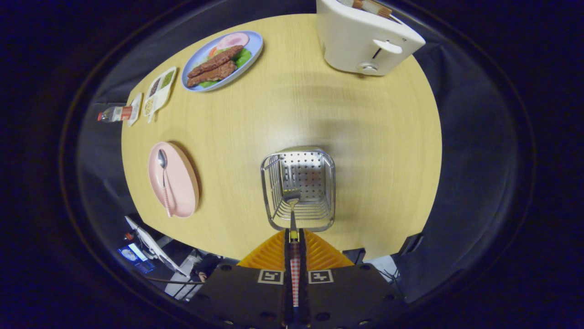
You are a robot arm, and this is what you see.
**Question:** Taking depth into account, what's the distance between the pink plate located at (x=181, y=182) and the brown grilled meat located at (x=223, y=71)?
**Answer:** Roughly 29.7 cm.

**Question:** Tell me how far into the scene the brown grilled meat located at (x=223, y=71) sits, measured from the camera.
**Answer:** Roughly 18.2 cm.

